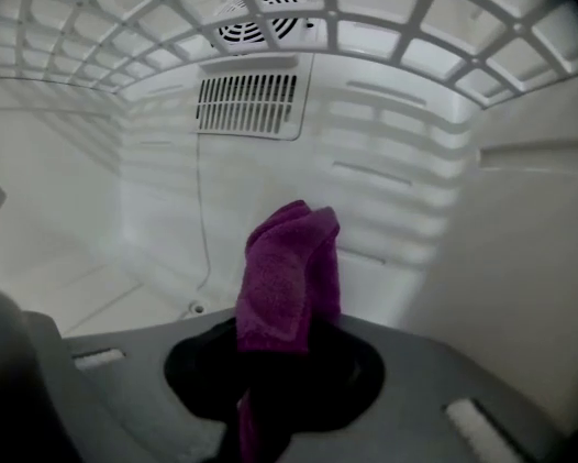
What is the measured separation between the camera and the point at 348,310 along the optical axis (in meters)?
0.140

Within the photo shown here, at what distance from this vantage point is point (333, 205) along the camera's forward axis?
4.67 inches

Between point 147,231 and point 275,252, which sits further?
point 147,231

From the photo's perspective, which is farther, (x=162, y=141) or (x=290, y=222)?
(x=162, y=141)

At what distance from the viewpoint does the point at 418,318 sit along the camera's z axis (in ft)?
0.404

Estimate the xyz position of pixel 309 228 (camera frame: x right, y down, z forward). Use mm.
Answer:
(12, -2, 99)

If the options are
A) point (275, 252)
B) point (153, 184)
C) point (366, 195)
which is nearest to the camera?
point (275, 252)

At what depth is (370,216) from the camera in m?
0.114

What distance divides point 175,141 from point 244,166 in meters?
0.083

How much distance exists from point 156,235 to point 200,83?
17.4cm

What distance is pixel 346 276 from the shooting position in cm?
13.2

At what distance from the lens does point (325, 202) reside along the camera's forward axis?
12.0cm

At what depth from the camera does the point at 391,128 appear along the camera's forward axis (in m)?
0.093

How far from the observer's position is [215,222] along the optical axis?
0.146m

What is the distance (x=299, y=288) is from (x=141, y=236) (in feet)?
0.733

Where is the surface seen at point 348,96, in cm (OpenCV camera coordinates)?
(4.3, -9.3, 9.3)

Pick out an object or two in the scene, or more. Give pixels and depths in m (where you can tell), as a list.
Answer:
- purple cloth [288,272]: 0.082 m
- white wire shelf [249,12]
- vent [249,101]: 0.108 m

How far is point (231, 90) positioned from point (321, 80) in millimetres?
72
